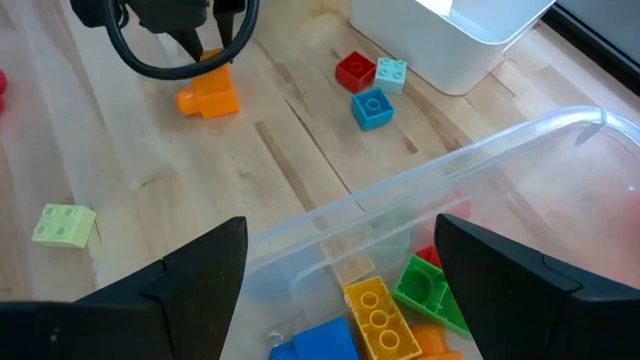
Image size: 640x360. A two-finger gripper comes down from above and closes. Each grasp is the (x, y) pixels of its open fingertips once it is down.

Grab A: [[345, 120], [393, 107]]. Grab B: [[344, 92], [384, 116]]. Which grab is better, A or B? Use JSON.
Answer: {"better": "A", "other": "finger_hits_object"}

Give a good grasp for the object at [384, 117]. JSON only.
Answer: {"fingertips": [[344, 121], [399, 118]]}

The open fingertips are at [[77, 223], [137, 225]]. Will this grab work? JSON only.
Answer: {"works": false, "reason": "finger_hits_object"}

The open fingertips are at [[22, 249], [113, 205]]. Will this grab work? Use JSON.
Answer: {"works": true}

